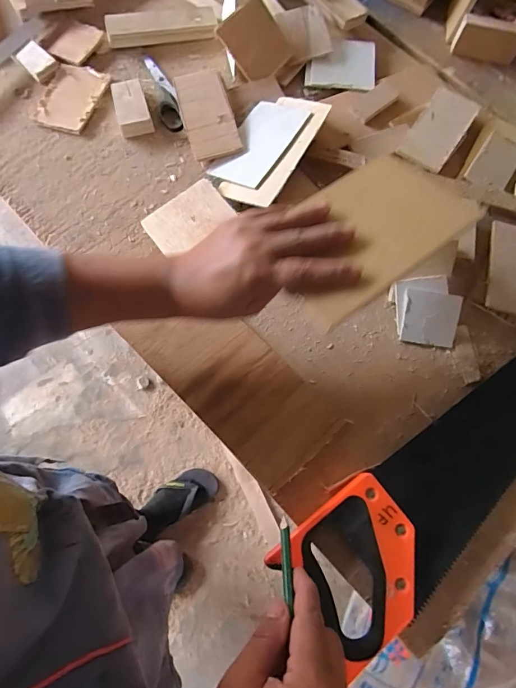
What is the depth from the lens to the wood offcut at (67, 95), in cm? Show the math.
Opposite edges: (88, 67), (52, 129)
Physical size across the line of sight ~ 8.9 cm
Size in the image = sqrt((88 - 52)**2 + (129 - 67)**2) = 72 px
Focal length ~ 410 px
Depth = focal length * physical size / size in the image = 410 * 8.9 / 72 = 50.7 cm
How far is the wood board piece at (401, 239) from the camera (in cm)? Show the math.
Opposite edges: (315, 319), (475, 200)
Physical size across the line of sight ~ 16.9 cm
Size in the image = sqrt((475 - 315)**2 + (319 - 200)**2) = 199 px
Depth = focal length * physical size / size in the image = 410 * 16.9 / 199 = 34.8 cm
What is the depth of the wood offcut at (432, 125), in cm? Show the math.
Opposite edges: (462, 95), (416, 164)
Physical size across the line of sight ~ 10.0 cm
Size in the image = sqrt((462 - 416)**2 + (164 - 95)**2) = 83 px
Depth = focal length * physical size / size in the image = 410 * 10.0 / 83 = 49.4 cm
